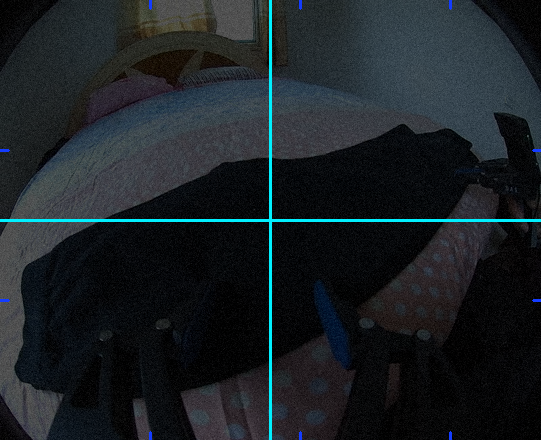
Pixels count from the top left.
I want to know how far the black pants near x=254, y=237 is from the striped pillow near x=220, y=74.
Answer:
around 157.6 cm
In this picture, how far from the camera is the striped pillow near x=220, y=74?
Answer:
around 117.1 cm
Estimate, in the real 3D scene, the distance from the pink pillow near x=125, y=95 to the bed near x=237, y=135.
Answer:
around 117.5 cm
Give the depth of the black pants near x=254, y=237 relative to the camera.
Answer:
around 14.8 cm
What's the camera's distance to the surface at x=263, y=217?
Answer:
around 15.9 cm
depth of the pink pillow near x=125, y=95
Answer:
around 84.6 cm
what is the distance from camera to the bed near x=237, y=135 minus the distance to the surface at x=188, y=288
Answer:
around 20.5 cm
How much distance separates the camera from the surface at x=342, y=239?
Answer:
around 14.7 cm
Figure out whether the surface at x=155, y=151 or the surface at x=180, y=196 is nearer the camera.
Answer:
the surface at x=180, y=196
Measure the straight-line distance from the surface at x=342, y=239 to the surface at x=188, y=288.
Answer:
around 11.3 cm
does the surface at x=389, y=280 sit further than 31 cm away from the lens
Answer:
no
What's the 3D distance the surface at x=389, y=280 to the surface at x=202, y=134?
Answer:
around 36.6 cm
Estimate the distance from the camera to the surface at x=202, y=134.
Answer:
around 34.0 cm
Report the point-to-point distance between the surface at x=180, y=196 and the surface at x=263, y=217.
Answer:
around 8.1 cm
